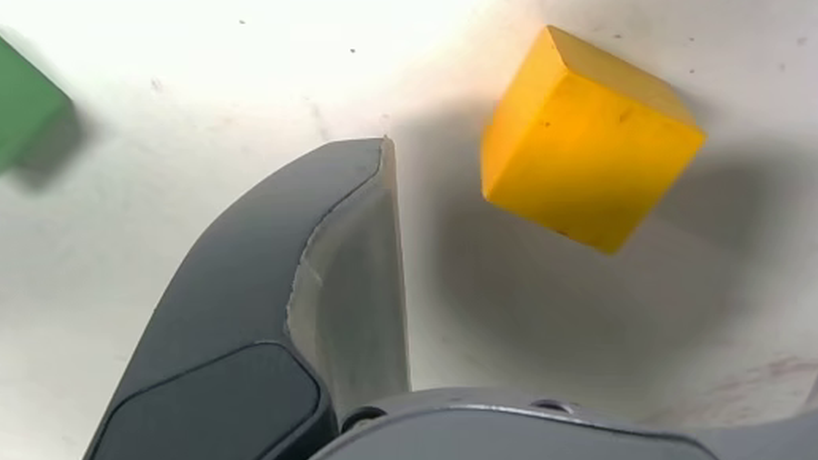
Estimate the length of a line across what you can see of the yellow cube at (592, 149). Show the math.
Physical span ≈ 5.2 cm
Endpoints: (501, 102), (668, 188)
Apparent span = √((668 − 501)² + (188 − 102)²) = 188 px
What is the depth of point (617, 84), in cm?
15.1
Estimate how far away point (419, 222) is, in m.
0.217
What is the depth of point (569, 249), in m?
0.216
